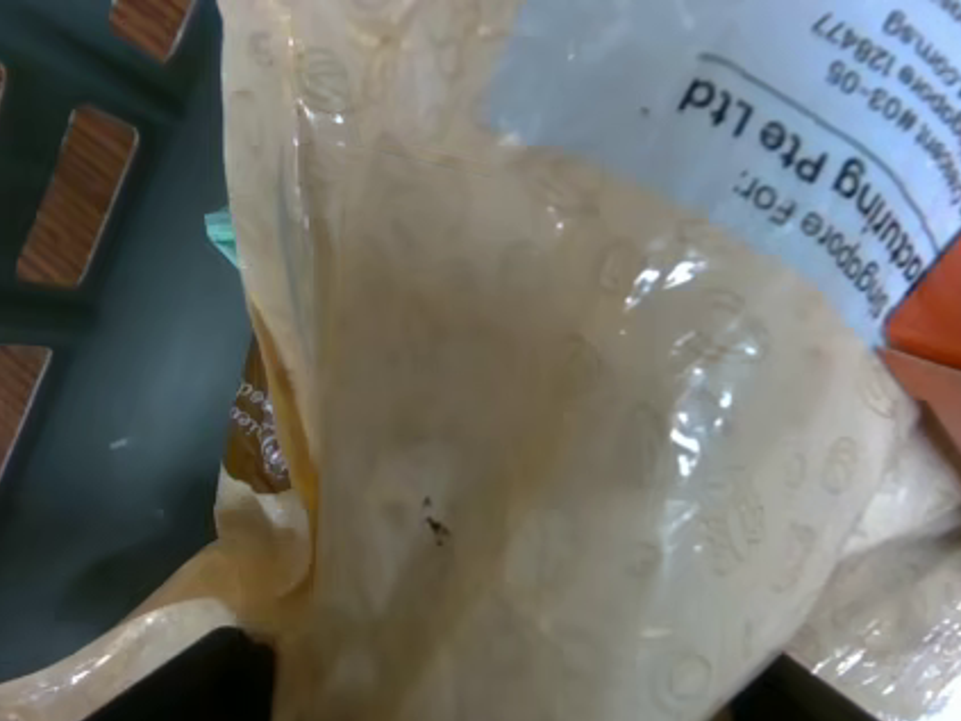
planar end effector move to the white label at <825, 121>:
right by 3 centimeters / up by 7 centimeters
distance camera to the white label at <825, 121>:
6 centimeters
